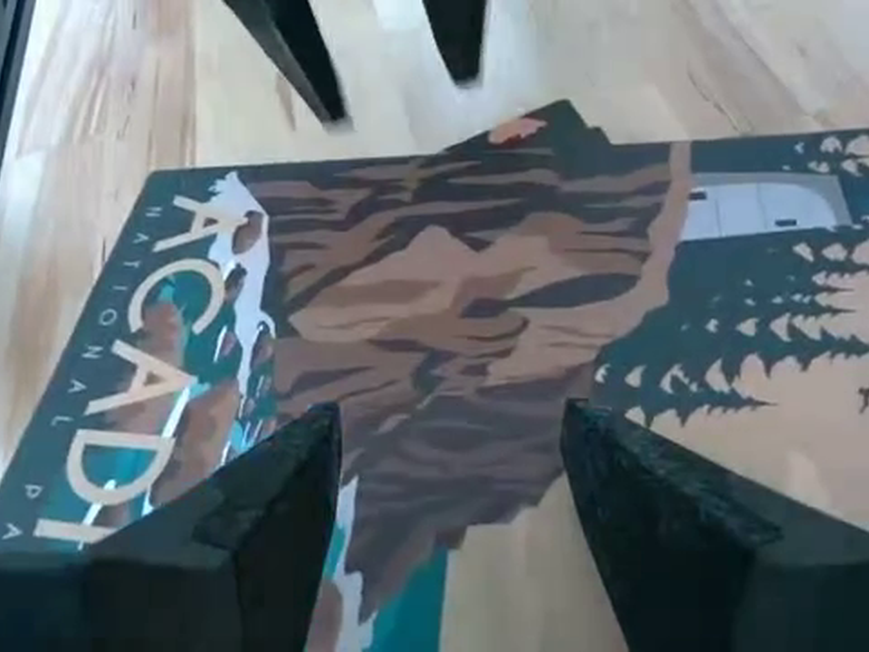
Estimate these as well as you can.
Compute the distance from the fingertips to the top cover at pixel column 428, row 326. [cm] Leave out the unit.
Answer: 7.2
